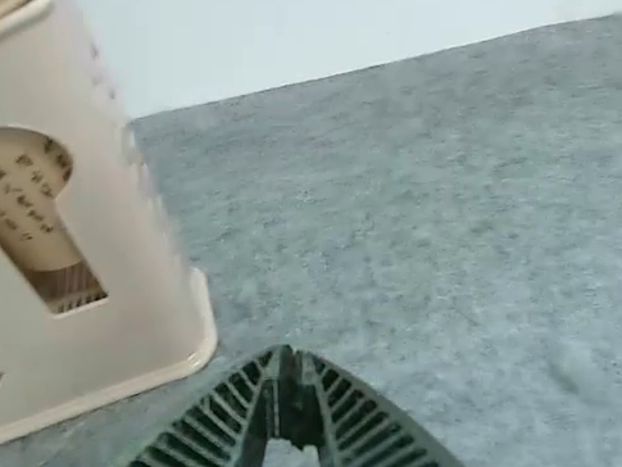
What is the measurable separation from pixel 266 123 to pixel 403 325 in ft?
0.690

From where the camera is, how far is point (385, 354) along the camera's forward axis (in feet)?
0.798

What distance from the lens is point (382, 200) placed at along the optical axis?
0.323 metres

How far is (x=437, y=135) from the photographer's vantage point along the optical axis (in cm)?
36.2

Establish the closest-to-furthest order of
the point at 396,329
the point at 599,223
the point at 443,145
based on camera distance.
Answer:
1. the point at 396,329
2. the point at 599,223
3. the point at 443,145

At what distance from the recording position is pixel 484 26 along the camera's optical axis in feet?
1.433

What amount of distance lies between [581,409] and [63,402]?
8.17 inches

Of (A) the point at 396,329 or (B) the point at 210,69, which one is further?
(B) the point at 210,69

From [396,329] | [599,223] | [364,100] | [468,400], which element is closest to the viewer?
[468,400]

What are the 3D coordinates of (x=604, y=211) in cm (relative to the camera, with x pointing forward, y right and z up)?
(28.4, 14.6, 1.1)

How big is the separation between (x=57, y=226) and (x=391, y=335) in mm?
139

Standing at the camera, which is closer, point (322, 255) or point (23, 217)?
point (23, 217)

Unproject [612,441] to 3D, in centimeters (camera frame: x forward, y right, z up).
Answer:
(19.5, 10.4, -7.2)

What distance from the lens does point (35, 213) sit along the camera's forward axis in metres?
0.195

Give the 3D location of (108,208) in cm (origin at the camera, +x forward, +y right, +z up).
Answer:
(19.9, -6.9, 0.8)

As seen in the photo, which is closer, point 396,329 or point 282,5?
point 396,329

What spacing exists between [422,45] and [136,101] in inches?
8.70

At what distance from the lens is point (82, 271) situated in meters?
0.215

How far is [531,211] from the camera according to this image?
0.294 meters

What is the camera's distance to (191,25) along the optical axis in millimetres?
416

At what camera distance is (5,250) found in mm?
200

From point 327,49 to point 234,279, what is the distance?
8.59 inches

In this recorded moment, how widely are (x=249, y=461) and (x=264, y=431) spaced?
1.2cm
